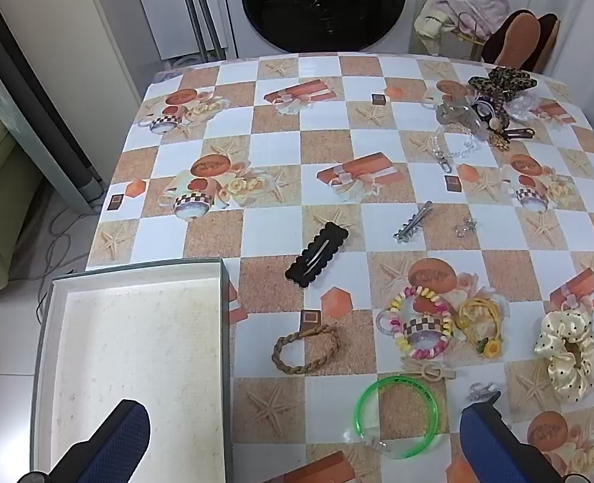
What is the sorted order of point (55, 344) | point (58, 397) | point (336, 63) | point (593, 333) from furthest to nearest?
point (336, 63) > point (55, 344) > point (58, 397) > point (593, 333)

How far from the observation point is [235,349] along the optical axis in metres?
0.340

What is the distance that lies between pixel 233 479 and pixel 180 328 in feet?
0.509

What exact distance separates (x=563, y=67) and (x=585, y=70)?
64 millimetres

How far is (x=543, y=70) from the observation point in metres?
0.791

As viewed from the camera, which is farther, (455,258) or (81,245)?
(81,245)

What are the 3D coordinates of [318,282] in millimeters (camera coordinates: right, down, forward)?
(22, 41, 371)

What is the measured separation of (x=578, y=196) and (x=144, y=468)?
0.628 metres

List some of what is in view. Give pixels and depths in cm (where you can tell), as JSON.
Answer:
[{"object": "black hair clip", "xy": [316, 260], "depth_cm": 37.8}, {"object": "beaded bracelet", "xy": [416, 320]}, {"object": "green bangle", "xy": [396, 415]}, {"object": "cream scrunchie", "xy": [569, 352], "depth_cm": 29.6}, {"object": "braided brown bracelet", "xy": [304, 347]}, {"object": "empty white tray", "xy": [136, 355], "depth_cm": 33.5}]

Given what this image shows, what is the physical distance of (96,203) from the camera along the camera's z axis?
1192 mm

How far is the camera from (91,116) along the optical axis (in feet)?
3.142

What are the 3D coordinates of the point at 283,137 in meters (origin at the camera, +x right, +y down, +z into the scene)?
(-0.018, -0.139, 0.484)

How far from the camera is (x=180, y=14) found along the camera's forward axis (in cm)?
99.6

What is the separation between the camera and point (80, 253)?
43.16 inches

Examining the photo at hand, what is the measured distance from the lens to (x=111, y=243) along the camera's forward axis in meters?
0.416

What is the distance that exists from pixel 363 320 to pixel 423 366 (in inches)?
2.91

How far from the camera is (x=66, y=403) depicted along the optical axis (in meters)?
0.311

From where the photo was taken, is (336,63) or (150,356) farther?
(336,63)
